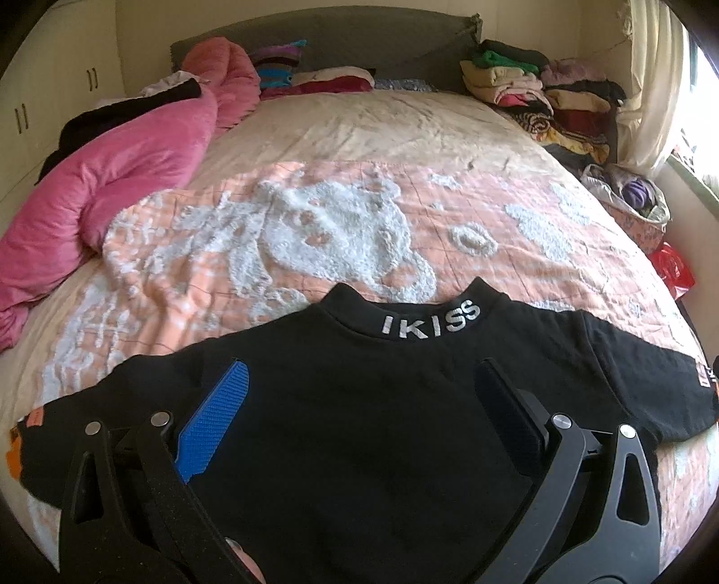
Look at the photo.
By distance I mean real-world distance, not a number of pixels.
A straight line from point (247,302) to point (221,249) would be 101 millimetres long.
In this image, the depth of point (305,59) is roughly 1216 millimetres.
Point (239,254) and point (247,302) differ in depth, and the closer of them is point (247,302).
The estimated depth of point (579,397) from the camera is 166 millimetres.
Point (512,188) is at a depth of 443 millimetres.
